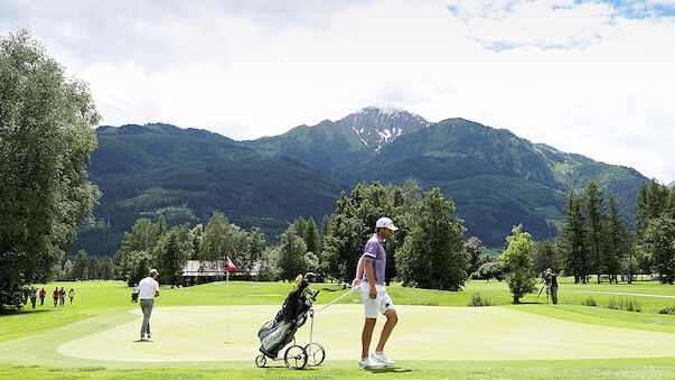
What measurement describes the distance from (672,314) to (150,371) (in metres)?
32.2

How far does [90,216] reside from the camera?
42.7 m

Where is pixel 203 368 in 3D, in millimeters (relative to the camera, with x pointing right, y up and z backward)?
(-2878, -3814, -10328)

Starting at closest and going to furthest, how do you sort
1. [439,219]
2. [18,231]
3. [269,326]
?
[269,326]
[18,231]
[439,219]

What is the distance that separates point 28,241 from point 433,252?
42.6 meters

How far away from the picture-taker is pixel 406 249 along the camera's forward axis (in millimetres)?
60219

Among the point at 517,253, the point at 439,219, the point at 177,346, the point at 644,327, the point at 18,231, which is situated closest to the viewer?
the point at 177,346

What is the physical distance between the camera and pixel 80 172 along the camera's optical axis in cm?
4075

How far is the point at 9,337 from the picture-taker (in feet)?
57.7

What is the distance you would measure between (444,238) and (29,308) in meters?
43.7

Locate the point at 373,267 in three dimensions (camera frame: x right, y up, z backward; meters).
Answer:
(0.75, -1.62, -10.11)

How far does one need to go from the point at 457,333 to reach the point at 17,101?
31.2m

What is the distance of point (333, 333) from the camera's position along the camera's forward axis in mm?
19312

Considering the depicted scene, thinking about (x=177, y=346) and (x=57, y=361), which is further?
(x=177, y=346)

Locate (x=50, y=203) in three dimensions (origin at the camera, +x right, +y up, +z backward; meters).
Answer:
(-19.32, -0.91, -32.50)

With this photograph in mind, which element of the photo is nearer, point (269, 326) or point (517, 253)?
point (269, 326)

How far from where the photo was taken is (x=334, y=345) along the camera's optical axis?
51.6 feet

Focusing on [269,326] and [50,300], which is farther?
[50,300]

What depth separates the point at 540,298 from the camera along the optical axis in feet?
150

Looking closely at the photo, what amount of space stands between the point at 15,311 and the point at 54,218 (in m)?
6.85

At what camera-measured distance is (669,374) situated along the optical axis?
879 cm

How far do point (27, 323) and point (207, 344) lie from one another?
13.7 m

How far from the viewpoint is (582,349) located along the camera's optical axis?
50.2ft
